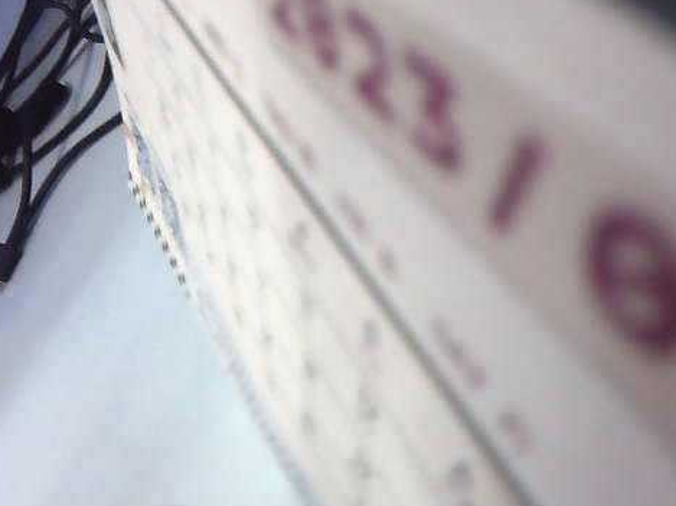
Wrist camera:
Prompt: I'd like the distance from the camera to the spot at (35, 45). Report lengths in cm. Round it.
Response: 43 cm

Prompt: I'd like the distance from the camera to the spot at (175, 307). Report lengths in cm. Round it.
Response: 24 cm

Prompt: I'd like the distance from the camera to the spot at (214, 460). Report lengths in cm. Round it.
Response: 20 cm

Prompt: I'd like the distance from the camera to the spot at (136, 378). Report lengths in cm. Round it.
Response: 24 cm

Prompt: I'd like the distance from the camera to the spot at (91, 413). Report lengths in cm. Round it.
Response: 25 cm

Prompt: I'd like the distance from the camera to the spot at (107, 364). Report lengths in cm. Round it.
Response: 26 cm

